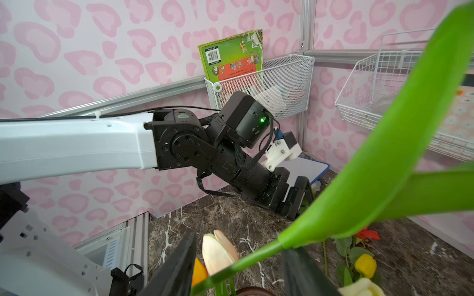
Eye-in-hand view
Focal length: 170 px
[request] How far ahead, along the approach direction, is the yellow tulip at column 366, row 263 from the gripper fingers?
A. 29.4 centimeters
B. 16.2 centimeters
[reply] B.
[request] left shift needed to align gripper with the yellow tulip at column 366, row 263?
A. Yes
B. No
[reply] B.
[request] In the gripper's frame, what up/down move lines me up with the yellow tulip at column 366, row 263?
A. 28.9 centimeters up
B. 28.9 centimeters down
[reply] B.
